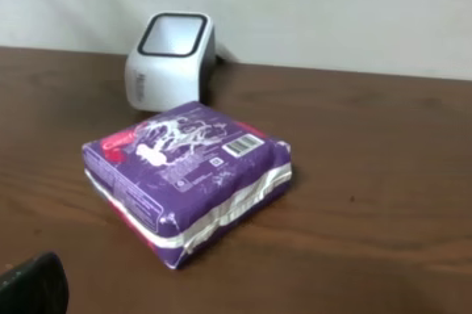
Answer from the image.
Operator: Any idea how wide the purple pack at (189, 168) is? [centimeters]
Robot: The purple pack at (189, 168): about 12.0cm.
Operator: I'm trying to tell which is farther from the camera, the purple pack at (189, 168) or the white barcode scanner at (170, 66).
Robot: My answer is the white barcode scanner.
